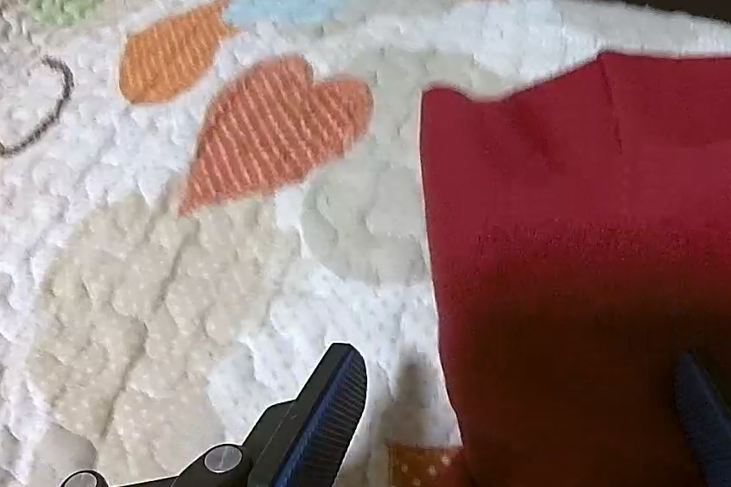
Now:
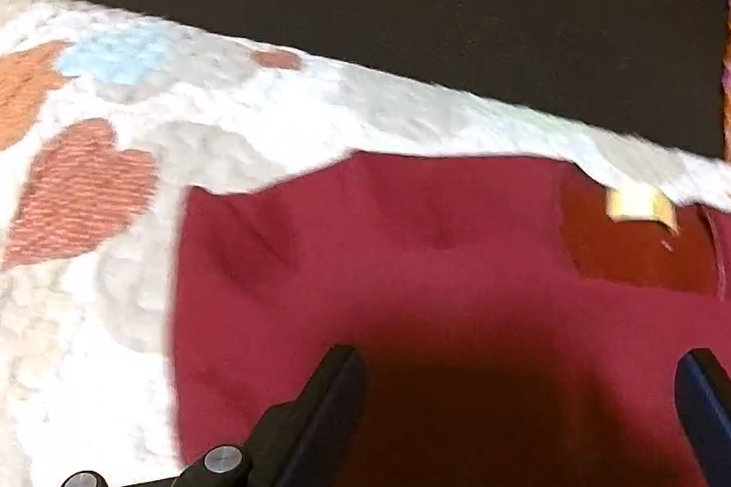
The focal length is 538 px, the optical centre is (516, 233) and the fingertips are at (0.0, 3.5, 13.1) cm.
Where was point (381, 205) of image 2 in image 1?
[638, 106]
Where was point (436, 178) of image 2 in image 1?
[689, 79]
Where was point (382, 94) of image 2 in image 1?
[599, 14]
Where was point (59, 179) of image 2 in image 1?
[247, 116]
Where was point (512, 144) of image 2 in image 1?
out of view
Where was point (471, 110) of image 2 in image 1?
[695, 25]
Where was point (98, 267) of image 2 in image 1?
[309, 196]
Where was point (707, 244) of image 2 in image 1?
out of view
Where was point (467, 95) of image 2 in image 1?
[683, 14]
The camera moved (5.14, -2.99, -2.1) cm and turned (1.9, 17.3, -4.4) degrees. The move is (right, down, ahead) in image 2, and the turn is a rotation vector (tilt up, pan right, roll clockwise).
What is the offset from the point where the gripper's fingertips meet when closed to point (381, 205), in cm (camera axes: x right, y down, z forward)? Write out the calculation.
In image 1: (638, 106)
Lens distortion: too large to triangulate
Depth by eye ≈ 22.4 cm
Right of the camera ≈ -5.8 cm
Down from the camera ≈ -1.2 cm
Offset = (right, down, depth) - fingertips = (-5.8, -1.2, 22.4) - (0.0, 3.5, 13.1) = (-5.8, -4.7, 9.3) cm
Between the fingers? no
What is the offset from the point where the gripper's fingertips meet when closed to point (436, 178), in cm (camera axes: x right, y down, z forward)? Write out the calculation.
In image 1: (689, 79)
Lens distortion: too large to triangulate
Depth by eye ≈ 24.8 cm
Right of the camera = (x - centre x) * depth / focal length = (436 - 516) * 24.8 / 538 = -3.7 cm
Down from the camera = (y - centre y) * depth / focal length = (178 - 233) * 24.8 / 538 = -2.5 cm
Offset = (right, down, depth) - fingertips = (-3.7, -2.5, 24.8) - (0.0, 3.5, 13.1) = (-3.7, -6.0, 11.7) cm
Between the fingers? no
